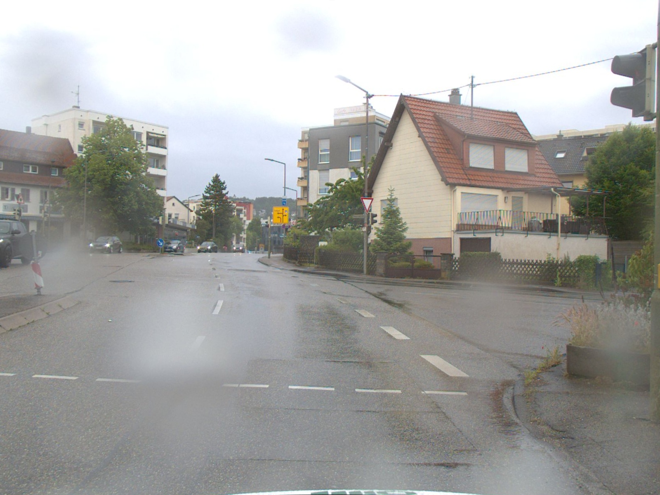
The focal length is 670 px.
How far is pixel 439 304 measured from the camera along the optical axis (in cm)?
1694

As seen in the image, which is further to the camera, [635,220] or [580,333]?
[635,220]

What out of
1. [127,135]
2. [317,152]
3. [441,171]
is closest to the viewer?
[441,171]

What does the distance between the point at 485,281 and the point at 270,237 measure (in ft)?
88.4

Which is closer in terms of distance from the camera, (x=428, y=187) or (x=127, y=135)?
(x=428, y=187)

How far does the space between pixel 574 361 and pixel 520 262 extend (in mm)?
20093

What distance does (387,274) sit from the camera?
31.1 m

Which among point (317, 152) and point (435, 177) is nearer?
point (435, 177)

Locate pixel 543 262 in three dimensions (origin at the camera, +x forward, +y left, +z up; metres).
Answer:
(26.24, -8.43, -0.55)

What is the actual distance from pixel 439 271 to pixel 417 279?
1.48m

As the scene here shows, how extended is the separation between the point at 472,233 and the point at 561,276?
6597 millimetres

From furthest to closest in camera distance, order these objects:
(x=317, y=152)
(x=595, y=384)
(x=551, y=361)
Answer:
1. (x=317, y=152)
2. (x=551, y=361)
3. (x=595, y=384)

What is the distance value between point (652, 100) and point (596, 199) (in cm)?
3737

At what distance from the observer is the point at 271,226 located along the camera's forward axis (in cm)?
6266

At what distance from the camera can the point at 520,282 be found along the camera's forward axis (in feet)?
87.1

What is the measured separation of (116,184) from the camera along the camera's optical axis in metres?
70.8

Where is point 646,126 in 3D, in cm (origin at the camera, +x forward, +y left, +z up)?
(4016, -1906, 695)

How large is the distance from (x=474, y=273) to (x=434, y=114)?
10.5m

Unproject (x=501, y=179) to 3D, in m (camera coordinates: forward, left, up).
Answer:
(34.41, -8.85, 3.35)

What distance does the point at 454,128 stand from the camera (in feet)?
113

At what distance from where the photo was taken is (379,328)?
39.5ft

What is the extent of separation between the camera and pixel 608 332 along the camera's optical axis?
24.6 ft

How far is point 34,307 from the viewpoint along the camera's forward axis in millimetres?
12294
